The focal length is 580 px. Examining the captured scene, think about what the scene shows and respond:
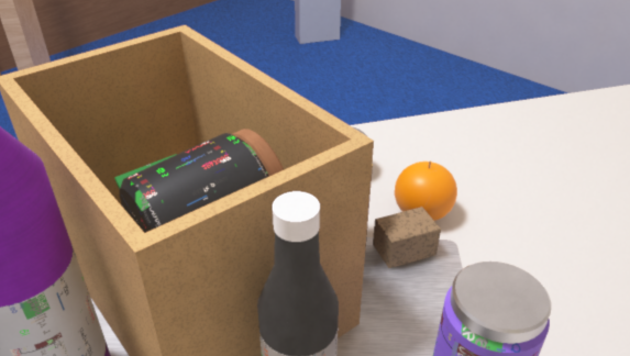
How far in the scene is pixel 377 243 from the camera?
0.657 metres

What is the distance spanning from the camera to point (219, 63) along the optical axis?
0.578 metres

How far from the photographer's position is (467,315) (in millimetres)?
420

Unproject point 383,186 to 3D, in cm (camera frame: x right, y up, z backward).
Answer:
(9.0, -1.1, -76.7)

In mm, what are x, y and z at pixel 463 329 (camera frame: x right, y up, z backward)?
(111, -113, -429)

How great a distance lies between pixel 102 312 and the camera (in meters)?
0.575

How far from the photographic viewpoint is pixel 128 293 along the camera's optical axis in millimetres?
420

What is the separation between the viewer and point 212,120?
64.3cm

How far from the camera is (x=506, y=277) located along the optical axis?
449 mm

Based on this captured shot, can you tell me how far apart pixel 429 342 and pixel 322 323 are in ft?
0.662

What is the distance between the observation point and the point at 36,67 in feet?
1.808

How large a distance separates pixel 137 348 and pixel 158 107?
280mm

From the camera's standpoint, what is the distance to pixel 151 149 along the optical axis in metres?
0.668

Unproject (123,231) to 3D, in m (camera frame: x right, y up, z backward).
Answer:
(-0.122, -0.034, -0.363)
